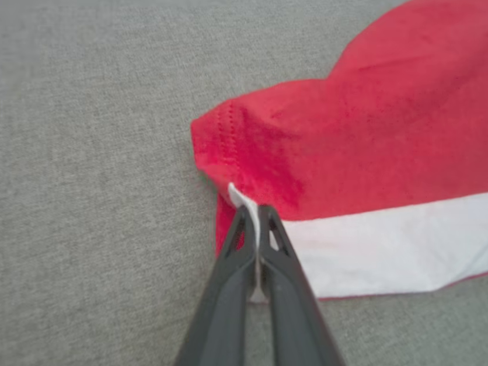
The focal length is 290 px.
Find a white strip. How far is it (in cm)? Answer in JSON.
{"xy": [405, 250], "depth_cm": 11.7}
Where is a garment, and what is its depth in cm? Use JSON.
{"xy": [439, 160], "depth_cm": 12.2}
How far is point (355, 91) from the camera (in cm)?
11.4
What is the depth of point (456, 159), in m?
0.123
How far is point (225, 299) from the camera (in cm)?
6.5
